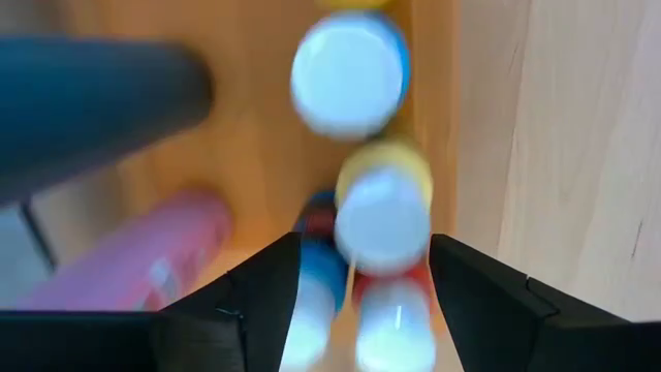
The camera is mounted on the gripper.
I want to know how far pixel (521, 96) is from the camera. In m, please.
roughly 0.166 metres
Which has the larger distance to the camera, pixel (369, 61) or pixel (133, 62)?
pixel (133, 62)
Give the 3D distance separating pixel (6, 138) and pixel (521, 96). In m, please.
roughly 0.198 metres
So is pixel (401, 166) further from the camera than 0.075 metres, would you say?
yes
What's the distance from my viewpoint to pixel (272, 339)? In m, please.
roughly 0.076 metres
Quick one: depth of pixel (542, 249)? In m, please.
roughly 0.195 metres
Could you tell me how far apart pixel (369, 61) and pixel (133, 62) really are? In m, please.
roughly 0.115 metres
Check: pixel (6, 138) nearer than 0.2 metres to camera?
yes
